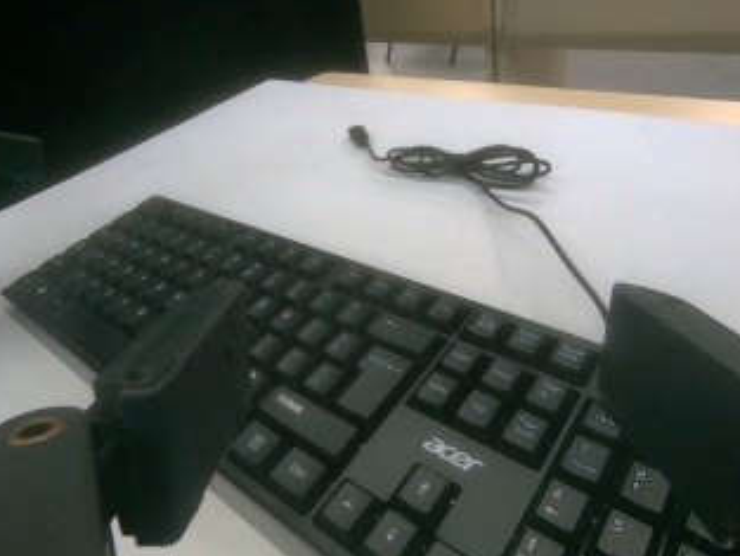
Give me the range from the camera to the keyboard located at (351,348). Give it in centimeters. about 23.2 centimeters
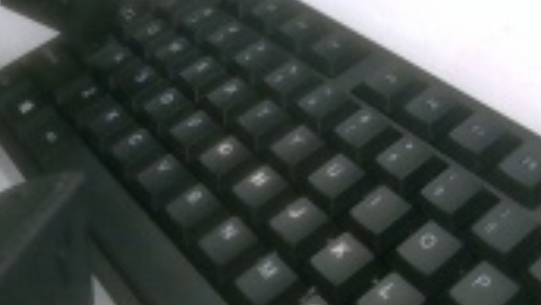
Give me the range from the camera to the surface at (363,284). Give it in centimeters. about 18.2 centimeters
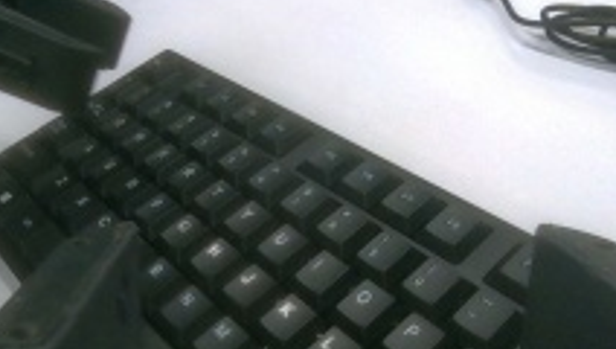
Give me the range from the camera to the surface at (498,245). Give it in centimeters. about 19.9 centimeters
